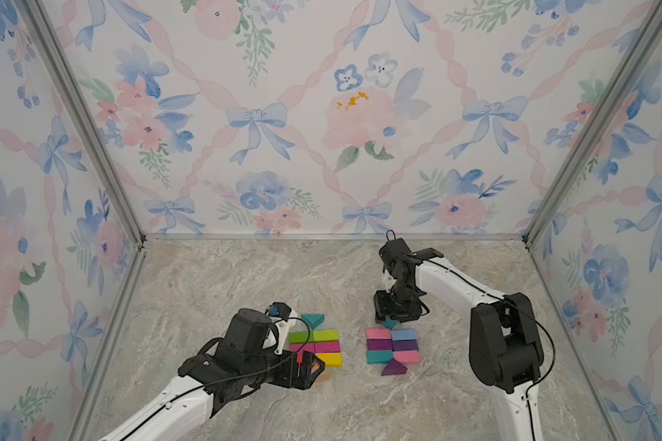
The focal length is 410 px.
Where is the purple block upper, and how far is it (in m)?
(374, 344), 0.998 m
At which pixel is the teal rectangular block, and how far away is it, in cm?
(373, 357), 98.7 cm
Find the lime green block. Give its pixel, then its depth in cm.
(321, 335), 101.1 cm
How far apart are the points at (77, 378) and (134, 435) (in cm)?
58.9
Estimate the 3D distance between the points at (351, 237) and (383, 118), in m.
0.38
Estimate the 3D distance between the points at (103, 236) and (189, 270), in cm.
23.7
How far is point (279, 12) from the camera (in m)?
0.82
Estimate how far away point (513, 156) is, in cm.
106.1
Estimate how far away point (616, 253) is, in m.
0.93
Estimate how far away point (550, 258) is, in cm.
118.4
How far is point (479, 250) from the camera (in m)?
1.21
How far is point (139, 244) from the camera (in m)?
1.25
